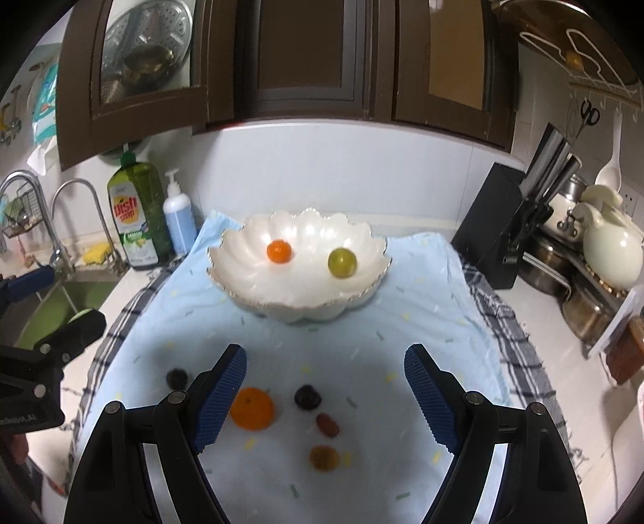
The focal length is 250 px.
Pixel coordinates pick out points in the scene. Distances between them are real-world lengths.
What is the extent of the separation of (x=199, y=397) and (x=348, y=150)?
46.8 cm

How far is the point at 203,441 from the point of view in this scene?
0.062 metres

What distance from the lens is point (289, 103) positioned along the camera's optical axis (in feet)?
1.575

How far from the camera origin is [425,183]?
1.560 ft

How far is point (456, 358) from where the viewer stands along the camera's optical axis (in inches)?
11.20

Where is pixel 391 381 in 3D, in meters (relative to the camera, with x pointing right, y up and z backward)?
(0.077, -0.121, -0.265)

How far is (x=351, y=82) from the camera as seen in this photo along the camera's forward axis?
455mm

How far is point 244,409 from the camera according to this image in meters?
0.203

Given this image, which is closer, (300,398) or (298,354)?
(300,398)

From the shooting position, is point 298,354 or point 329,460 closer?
point 329,460

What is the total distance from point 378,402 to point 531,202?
0.378 metres

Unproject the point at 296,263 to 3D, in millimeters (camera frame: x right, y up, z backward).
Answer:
(-52, 26, -448)

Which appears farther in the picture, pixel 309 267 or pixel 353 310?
pixel 309 267

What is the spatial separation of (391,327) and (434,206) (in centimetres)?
32.8

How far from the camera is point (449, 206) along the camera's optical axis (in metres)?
0.510

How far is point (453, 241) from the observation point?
0.519 m

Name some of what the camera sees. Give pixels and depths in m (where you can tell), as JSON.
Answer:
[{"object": "small orange fruit", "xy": [279, 251], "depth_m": 0.430}, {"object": "orange mandarin", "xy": [252, 408], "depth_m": 0.205}, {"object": "blue cloth", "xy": [423, 306], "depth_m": 0.369}, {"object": "small brown fruit", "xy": [324, 458], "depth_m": 0.179}, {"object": "white scalloped bowl", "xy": [298, 300]}]

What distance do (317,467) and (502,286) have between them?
458 millimetres
